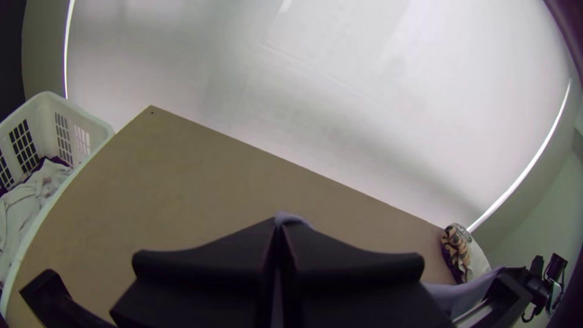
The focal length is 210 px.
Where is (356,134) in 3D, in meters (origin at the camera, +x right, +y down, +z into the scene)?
(0.190, -0.080, 0.472)

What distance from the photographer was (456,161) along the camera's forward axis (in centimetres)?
49.0

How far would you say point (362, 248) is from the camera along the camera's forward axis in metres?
0.372

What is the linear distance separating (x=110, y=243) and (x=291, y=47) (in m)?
0.441

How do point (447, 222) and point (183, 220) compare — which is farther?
point (447, 222)

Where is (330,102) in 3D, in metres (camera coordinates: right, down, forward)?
(0.116, -0.141, 0.427)

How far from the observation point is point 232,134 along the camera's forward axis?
19.34 inches

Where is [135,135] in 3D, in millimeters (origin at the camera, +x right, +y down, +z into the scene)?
(-271, -63, 331)

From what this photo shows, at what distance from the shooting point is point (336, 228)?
15.09 inches

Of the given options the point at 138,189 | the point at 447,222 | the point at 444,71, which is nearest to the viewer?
the point at 138,189

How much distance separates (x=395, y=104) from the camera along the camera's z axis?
411 mm

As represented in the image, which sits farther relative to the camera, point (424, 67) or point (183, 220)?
point (424, 67)

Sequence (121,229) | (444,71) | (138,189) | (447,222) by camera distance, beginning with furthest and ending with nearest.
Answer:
1. (447,222)
2. (444,71)
3. (138,189)
4. (121,229)

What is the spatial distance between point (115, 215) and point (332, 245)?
29.3 cm

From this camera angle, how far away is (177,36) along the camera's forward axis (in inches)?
13.37

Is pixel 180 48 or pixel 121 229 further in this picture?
pixel 180 48

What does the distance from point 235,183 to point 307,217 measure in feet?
0.470

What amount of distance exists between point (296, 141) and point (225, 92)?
20.0 centimetres

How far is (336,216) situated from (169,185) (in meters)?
0.316

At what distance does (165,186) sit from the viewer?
0.965 feet

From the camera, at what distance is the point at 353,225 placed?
409 millimetres

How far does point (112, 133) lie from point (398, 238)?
684mm

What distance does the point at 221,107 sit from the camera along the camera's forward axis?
1.474ft
